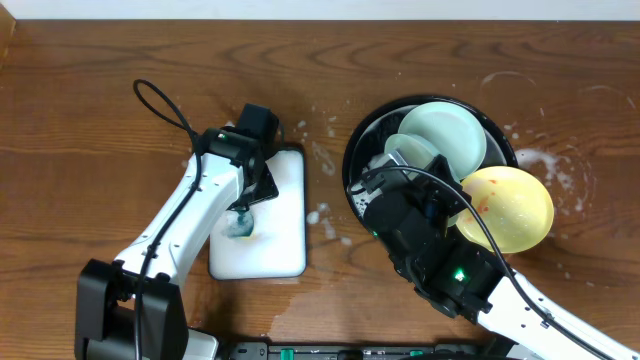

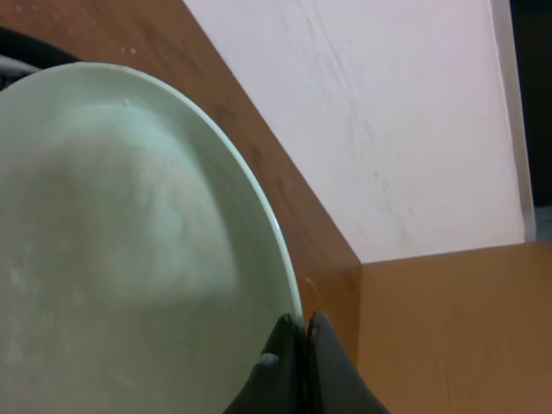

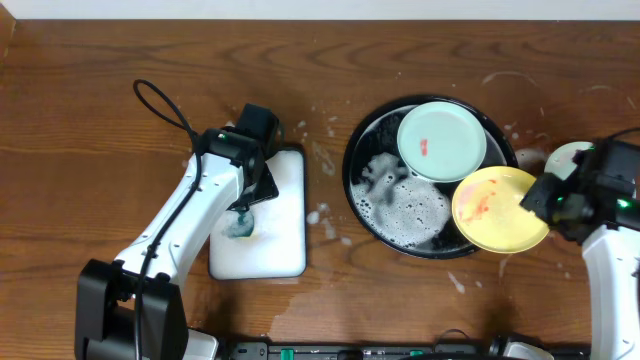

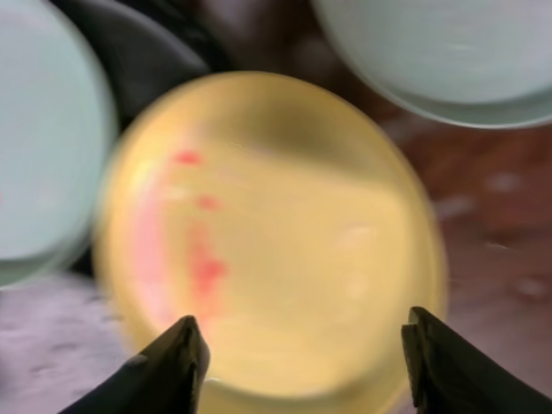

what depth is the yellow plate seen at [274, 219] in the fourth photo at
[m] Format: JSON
{"estimate_m": 0.219}
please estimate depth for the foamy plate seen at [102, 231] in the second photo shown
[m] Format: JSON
{"estimate_m": 0.153}
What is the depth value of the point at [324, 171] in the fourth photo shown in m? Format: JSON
{"estimate_m": 0.211}
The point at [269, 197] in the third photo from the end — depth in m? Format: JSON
{"estimate_m": 0.609}
